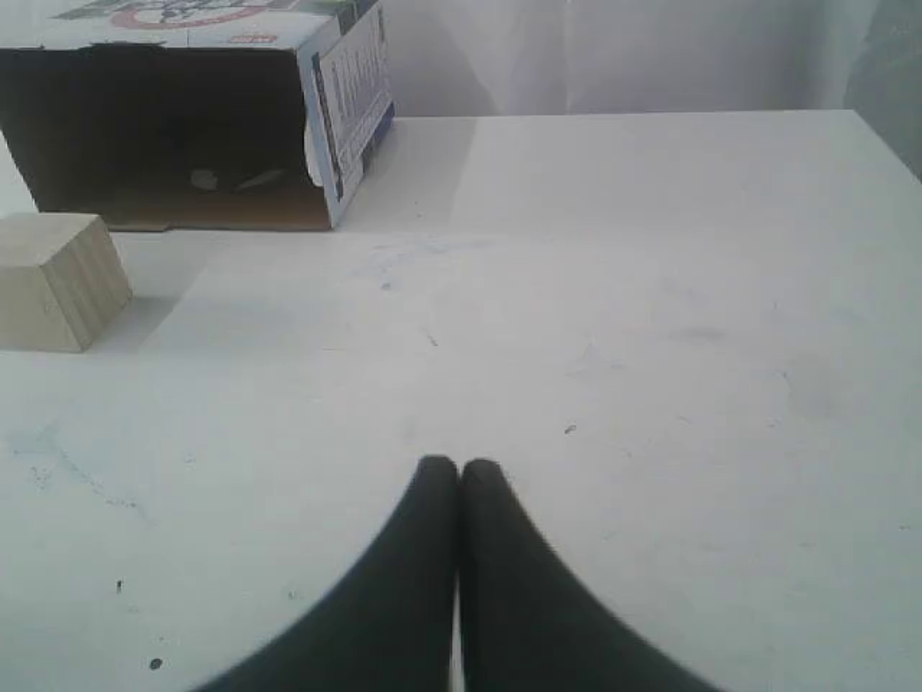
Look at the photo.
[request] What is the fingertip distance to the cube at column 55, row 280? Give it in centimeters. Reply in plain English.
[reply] About 36.5 centimetres from the cube at column 55, row 280.
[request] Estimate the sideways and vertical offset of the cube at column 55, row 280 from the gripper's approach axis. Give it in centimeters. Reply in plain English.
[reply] The gripper should go 22.3 centimetres to the left and 5.0 centimetres down.
